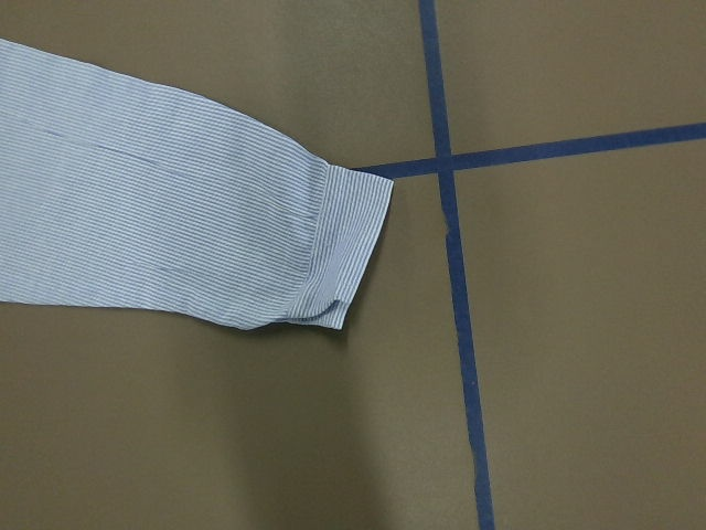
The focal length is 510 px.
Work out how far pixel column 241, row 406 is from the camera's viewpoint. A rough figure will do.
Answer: 34 cm
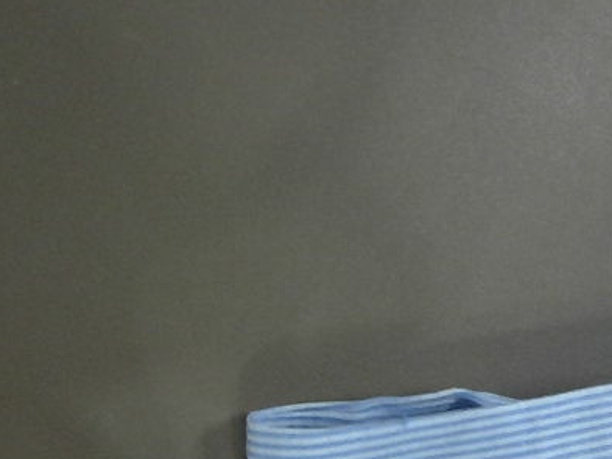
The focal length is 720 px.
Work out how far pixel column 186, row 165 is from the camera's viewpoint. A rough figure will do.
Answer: 17 cm
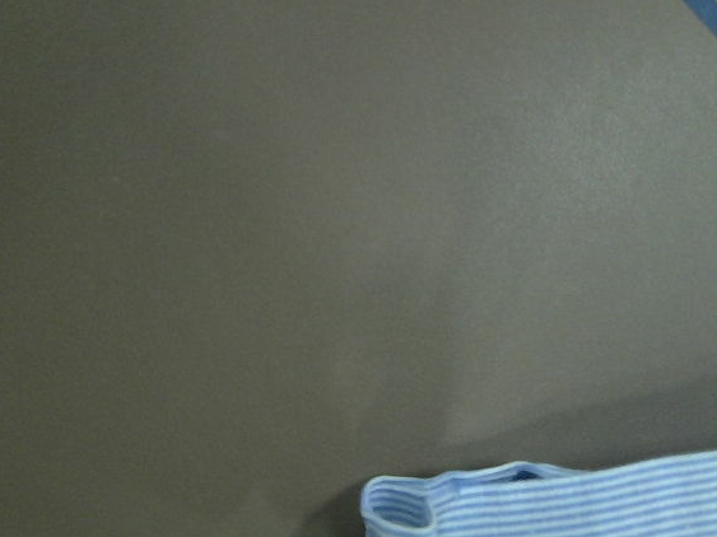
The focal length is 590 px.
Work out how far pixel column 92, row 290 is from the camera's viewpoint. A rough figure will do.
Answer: 14 cm
